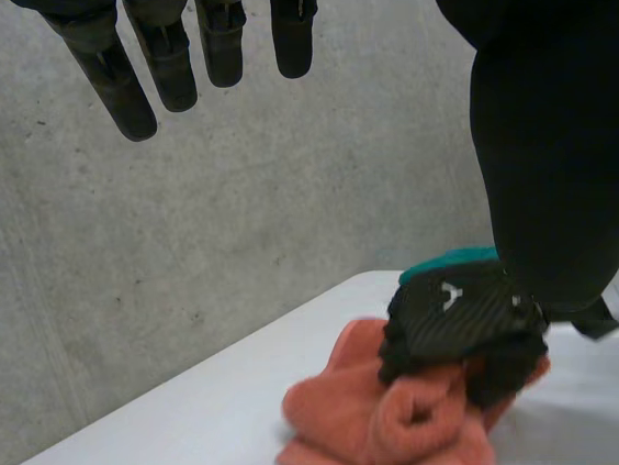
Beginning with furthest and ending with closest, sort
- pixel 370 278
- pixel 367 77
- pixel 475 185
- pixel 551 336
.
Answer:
pixel 475 185 → pixel 367 77 → pixel 370 278 → pixel 551 336

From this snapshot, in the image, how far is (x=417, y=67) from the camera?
1.260 m

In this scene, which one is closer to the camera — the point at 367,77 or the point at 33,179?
the point at 33,179

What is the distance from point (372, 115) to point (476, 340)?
890 mm

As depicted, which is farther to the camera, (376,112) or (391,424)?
(376,112)

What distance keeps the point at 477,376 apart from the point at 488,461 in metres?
0.060

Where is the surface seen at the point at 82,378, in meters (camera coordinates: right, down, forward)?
(-0.325, 0.209, 0.609)

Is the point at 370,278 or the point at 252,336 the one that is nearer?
the point at 252,336

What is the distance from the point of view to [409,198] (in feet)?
3.916

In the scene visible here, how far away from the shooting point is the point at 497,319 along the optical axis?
0.977 feet

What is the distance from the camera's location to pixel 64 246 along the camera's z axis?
60.2 centimetres

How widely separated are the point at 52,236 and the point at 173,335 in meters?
0.241

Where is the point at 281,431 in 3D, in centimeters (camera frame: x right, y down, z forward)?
(-3.1, 21.8, 47.0)

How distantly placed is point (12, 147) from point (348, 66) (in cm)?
74.6

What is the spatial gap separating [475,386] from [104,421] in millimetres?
531

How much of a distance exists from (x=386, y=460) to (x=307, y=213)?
0.654 meters

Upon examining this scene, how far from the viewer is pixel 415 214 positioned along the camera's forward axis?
1.210m

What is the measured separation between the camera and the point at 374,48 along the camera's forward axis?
112.5 centimetres

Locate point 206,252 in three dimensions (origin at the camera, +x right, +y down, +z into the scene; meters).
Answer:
(-0.180, 0.035, 0.756)

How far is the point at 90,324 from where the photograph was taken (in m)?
0.620

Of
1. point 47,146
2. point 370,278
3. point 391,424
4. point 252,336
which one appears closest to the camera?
point 391,424

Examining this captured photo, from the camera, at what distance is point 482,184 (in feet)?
4.937

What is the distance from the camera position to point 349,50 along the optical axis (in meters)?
1.055
